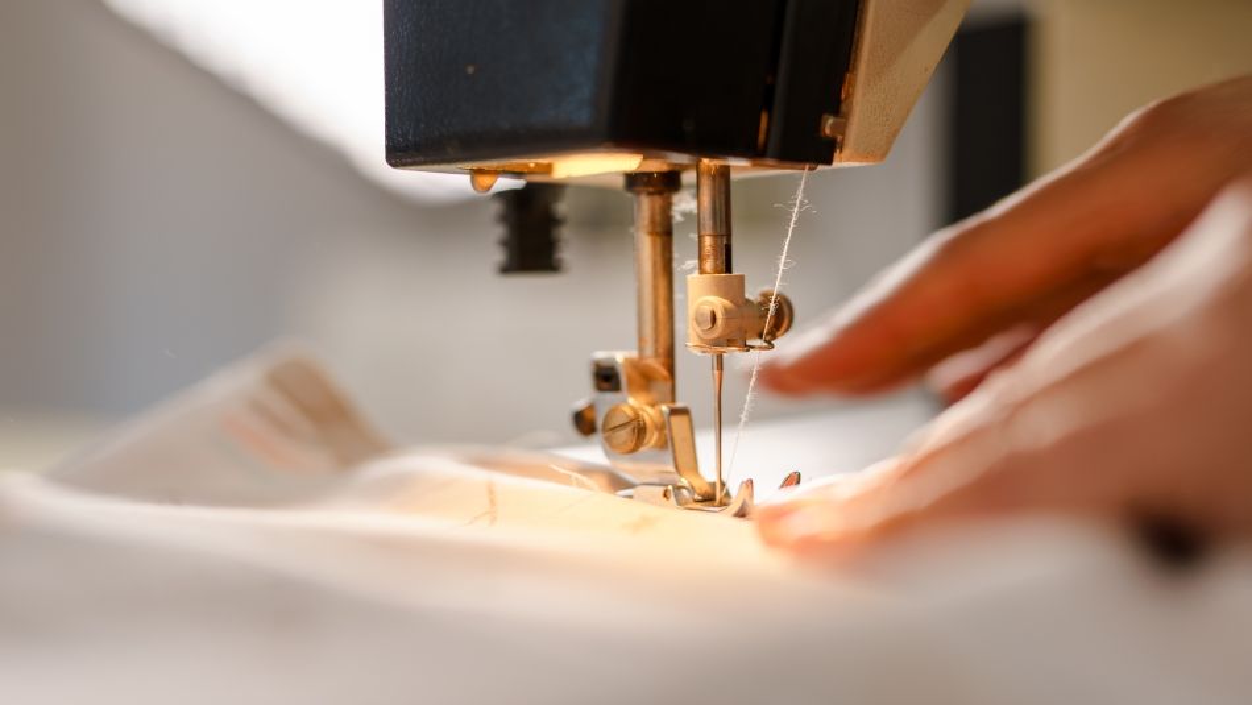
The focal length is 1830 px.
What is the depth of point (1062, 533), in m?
0.239
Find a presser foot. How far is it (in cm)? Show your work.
Pixel: (704, 504)
Opposite edges: (622, 493), (799, 482)
Span in the image = √((799 - 622)² + (493 - 482)²) = 177 px
Physical span ≈ 3.1 cm
Distance = focal length · physical span / span in the image = 1830 · 3.1 / 177 = 32.1 cm
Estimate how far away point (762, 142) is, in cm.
29.8
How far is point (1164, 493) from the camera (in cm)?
23.7
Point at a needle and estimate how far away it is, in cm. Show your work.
Pixel: (717, 427)
Opposite edges: (717, 353), (717, 505)
Span in the image = 505 - 353 = 152 px
Physical span ≈ 2.6 cm
Distance = focal length · physical span / span in the image = 1830 · 2.6 / 152 = 31.3 cm
